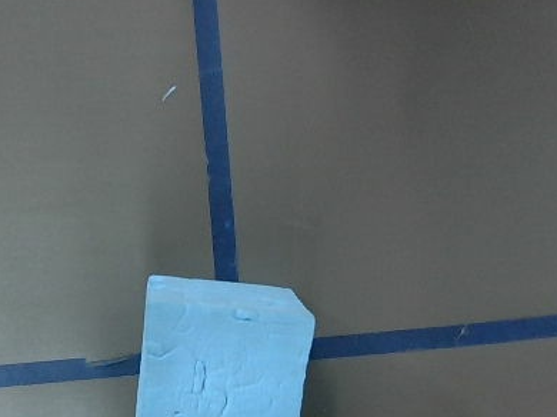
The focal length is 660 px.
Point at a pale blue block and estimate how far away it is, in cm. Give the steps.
Location: (226, 344)
Edges: (140, 369), (302, 385)
Span in the image = √((302 - 140)² + (385 - 369)²) = 163 px
Actual span ≈ 5.8 cm
Distance from the camera = focal length × actual span / span in the image = 660 × 5.8 / 163 = 23.5 cm
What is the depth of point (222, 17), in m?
0.27
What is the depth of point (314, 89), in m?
0.28
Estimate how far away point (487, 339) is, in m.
0.29
